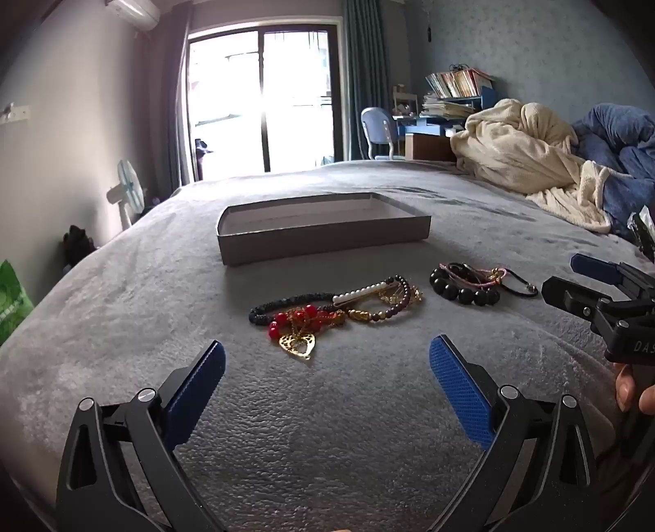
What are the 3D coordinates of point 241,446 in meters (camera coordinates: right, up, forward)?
(-0.041, -0.084, 0.093)

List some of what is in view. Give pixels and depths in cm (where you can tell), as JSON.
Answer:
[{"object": "shallow grey box", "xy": [324, 240], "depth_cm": 30.3}, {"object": "gold heart pendant", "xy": [299, 345], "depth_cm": 16.0}, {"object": "red bead bracelet", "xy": [295, 319]}, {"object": "grey bedspread", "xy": [328, 409], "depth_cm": 11.4}, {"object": "pearl clip", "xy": [360, 293], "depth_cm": 21.3}, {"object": "black bead bracelet", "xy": [463, 291]}]

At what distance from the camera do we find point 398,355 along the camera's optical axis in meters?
0.146

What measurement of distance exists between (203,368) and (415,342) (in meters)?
0.129

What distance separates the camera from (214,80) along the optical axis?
2.114 m

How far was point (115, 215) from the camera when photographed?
1374 millimetres

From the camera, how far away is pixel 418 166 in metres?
1.169

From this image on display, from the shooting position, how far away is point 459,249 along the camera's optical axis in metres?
0.319

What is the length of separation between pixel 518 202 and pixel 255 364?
986mm

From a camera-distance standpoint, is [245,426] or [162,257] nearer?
[245,426]

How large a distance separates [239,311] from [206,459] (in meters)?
0.130

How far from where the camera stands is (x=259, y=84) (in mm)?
2154

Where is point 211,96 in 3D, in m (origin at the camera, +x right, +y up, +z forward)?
(-1.378, 2.063, 2.224)

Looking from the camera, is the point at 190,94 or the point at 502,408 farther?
the point at 190,94

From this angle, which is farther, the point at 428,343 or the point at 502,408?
the point at 428,343

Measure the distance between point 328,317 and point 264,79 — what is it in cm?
300.4

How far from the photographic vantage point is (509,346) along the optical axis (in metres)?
0.134

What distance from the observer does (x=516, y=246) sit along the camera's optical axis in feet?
1.074
